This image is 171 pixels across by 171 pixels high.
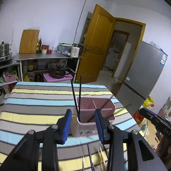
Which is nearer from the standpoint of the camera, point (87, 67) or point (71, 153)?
point (71, 153)

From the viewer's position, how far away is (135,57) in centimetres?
101.0

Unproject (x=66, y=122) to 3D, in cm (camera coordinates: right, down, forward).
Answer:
(-2.2, 4.2, 8.4)

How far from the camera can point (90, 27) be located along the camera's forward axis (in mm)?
1293

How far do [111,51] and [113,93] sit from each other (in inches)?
97.87

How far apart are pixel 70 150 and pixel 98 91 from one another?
47.7 cm

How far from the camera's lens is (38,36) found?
108.2 centimetres

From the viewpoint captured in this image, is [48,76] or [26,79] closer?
[26,79]

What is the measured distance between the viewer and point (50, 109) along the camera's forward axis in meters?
0.35

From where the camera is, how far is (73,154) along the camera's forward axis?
20.5 centimetres

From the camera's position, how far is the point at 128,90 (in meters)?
1.18

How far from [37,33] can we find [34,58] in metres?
0.56

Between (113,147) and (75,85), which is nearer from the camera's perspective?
(113,147)

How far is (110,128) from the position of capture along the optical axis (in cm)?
7.3

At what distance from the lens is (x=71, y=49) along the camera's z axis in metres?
1.42

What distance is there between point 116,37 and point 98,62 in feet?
7.35

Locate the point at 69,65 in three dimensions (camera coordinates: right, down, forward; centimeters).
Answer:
(-36.1, -45.0, 175.6)
